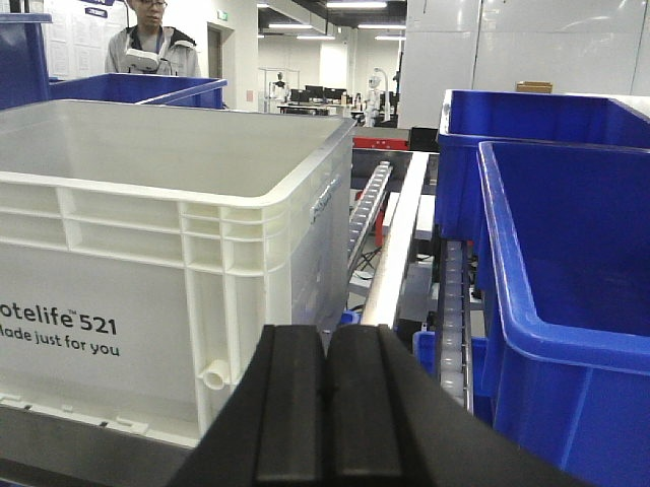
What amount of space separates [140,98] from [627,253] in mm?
1130

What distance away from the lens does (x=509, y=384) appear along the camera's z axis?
323mm

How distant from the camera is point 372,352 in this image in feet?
0.344

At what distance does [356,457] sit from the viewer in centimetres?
7.6

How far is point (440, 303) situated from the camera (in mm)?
650

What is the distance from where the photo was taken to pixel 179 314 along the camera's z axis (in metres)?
0.366

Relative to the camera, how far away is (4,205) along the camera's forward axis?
0.359 metres

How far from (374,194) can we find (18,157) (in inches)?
25.57

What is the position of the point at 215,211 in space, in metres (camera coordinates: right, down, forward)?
(-0.070, -0.010, 0.326)

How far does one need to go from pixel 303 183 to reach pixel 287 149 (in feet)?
0.820

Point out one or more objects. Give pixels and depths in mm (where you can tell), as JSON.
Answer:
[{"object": "person", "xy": [146, 36]}, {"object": "box", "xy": [152, 204], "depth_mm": 332}]

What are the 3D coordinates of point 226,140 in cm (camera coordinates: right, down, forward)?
(-11.8, -10.7, 61.1)

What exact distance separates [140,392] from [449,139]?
22.47 inches

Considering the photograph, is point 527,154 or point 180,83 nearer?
point 527,154

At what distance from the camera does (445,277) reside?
72.0cm

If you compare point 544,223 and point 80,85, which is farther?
point 80,85

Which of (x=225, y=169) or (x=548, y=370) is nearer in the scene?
(x=548, y=370)

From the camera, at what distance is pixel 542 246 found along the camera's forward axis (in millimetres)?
746
